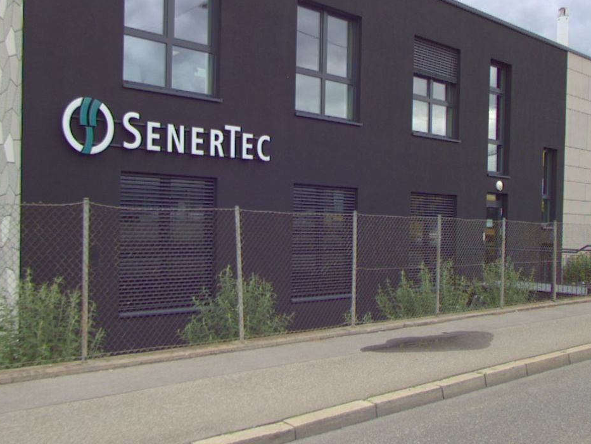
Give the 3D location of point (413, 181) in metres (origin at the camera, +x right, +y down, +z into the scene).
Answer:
(2.95, -0.97, 16.09)

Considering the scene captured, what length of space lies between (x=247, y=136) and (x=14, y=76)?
4450mm

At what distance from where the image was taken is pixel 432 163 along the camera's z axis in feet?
54.2

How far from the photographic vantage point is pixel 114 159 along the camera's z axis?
34.6 feet

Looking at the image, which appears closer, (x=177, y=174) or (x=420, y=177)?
(x=177, y=174)

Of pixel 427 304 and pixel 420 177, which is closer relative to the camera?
pixel 427 304

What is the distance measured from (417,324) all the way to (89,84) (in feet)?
21.1

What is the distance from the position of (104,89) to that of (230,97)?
2624 mm

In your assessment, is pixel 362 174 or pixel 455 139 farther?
pixel 455 139

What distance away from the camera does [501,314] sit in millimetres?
10749

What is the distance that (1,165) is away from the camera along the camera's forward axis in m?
10.2

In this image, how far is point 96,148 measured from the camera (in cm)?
1023

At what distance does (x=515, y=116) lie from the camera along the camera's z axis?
19.2 meters

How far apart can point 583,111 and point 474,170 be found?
695 centimetres

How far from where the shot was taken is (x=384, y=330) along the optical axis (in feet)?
29.2

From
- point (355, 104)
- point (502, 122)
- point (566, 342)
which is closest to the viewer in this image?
point (566, 342)

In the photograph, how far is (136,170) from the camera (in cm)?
1093

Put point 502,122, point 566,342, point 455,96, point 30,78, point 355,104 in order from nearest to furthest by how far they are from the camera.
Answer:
point 566,342 → point 30,78 → point 355,104 → point 455,96 → point 502,122

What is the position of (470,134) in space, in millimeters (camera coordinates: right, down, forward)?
(4834, -2339, 17786)

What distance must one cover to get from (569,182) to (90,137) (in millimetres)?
16961

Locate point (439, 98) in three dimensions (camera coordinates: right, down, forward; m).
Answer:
(3.84, -3.17, 17.13)

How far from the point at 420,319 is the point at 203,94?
5.58 m

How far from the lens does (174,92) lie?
11.3 m
